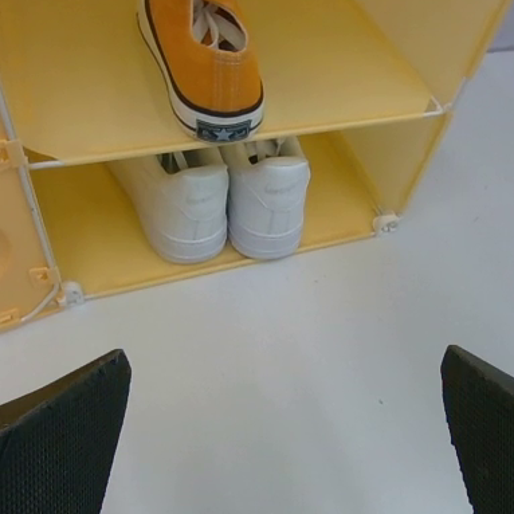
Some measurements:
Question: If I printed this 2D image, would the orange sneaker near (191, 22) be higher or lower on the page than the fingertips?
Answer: higher

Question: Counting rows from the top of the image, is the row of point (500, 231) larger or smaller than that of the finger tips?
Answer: smaller

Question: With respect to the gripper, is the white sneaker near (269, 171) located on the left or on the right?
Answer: left

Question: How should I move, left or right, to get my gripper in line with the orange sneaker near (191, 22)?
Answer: left

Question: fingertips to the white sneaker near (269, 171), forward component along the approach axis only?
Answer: around 28.0 cm

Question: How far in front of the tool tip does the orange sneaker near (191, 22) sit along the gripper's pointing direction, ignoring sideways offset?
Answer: around 30.1 cm

